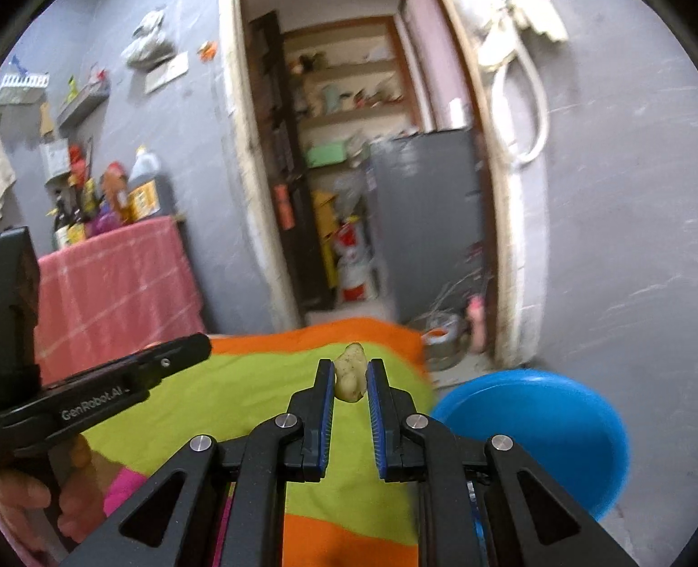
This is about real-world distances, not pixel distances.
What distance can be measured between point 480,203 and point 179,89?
1.191m

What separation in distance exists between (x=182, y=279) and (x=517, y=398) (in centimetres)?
79.8

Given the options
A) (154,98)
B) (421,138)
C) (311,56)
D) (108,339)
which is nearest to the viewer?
(108,339)

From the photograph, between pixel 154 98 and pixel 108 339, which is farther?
pixel 154 98

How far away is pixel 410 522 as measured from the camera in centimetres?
15.2

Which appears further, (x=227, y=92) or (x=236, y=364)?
(x=227, y=92)

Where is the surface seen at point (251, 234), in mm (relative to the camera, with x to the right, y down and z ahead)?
(-272, -139, 739)

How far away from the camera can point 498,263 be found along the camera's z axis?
0.804m

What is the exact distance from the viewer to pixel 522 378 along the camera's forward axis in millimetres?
328

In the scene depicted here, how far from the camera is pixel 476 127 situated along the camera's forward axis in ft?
2.362

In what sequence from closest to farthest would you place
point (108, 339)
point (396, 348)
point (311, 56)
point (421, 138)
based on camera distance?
point (396, 348) → point (108, 339) → point (421, 138) → point (311, 56)

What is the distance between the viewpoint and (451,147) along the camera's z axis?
0.978 metres

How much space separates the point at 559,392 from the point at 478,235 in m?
0.909

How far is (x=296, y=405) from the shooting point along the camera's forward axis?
0.284ft

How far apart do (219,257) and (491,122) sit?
889 millimetres

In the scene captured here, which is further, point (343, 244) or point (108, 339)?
point (343, 244)

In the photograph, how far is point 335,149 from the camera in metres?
1.696

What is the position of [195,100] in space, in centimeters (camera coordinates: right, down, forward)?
(-44.9, -54.6, 59.8)

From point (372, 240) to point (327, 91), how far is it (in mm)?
1203

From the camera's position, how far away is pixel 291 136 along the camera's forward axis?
4.630ft

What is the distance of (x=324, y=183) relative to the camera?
1.782 m

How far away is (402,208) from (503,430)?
88.9cm

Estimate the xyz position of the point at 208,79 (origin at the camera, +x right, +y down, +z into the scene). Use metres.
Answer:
(-0.409, -0.609, 0.577)
